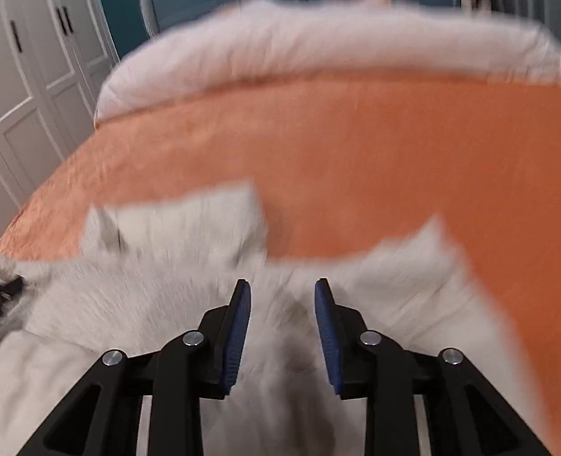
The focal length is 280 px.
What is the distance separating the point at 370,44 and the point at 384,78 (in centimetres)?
9.3

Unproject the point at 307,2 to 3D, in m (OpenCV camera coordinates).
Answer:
(0.142, -1.201, 1.118)

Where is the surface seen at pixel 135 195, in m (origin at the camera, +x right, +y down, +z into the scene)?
(-0.229, -0.050, 0.392)

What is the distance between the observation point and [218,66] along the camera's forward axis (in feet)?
2.17

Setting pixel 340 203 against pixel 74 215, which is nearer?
pixel 340 203

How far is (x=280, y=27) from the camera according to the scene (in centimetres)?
58.0

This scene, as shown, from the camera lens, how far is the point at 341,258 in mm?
231

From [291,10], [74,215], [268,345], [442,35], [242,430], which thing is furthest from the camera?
[291,10]

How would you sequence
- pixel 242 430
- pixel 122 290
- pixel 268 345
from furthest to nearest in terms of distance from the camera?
pixel 122 290 > pixel 268 345 > pixel 242 430

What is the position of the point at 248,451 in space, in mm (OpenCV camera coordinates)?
(-16, 113, 105)

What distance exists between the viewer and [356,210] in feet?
0.88

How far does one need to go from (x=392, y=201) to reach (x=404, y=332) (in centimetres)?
16.0

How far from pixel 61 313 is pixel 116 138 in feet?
2.08

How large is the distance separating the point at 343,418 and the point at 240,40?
0.79 meters

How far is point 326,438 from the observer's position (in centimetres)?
11.1

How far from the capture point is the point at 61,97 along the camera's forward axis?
3.618 ft

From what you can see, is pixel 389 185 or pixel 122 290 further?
pixel 389 185

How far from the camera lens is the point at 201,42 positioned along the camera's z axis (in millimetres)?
636

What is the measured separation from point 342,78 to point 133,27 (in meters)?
1.74

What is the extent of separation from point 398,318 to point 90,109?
6.428 ft

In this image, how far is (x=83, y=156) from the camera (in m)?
0.63

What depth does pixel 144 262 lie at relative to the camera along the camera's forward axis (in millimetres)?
220

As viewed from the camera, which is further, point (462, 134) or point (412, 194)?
point (462, 134)
